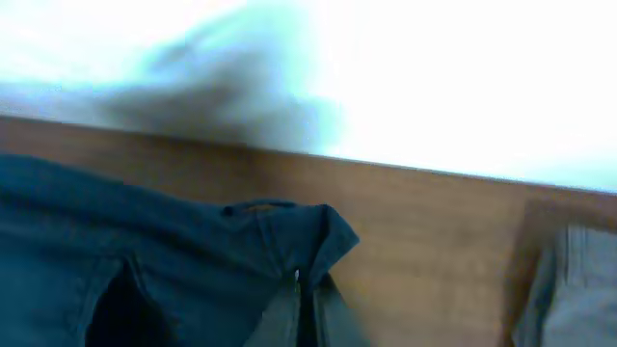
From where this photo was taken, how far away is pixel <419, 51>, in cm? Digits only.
20.1
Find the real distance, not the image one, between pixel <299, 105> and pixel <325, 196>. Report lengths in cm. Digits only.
10.6
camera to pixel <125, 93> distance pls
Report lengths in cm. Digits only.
33.3
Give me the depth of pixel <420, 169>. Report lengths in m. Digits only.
0.336
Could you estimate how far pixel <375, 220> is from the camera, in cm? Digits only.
32.1
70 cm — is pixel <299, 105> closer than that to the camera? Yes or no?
yes
